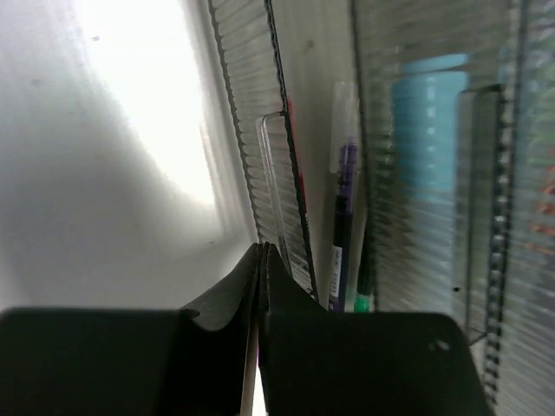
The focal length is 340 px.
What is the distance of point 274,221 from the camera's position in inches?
6.26

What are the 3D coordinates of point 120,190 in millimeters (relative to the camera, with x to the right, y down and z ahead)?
(-67, -10, 144)

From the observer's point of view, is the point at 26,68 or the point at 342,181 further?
the point at 342,181

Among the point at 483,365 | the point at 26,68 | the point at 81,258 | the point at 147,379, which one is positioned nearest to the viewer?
the point at 147,379

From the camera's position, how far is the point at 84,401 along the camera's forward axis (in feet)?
0.10

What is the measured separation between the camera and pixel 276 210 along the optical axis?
0.507 feet

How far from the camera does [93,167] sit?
5.42 inches

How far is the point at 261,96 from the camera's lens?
13.9 cm

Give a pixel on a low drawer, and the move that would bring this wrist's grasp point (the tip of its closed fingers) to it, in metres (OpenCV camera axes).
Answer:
(251, 113), offset (-0.005, -0.060, -0.003)

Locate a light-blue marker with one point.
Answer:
[427, 130]

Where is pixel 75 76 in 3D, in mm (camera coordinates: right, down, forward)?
(-77, -52, 128)

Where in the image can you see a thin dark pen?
[344,217]

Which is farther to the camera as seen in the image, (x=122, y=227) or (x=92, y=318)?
(x=122, y=227)

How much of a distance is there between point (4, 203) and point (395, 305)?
15.3 cm

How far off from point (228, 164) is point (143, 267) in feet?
0.20

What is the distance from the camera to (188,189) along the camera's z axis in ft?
0.52

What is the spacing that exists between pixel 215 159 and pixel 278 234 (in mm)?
46

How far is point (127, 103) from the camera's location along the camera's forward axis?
0.14 metres

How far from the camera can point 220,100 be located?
15.3 centimetres

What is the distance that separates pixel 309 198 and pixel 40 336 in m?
0.15
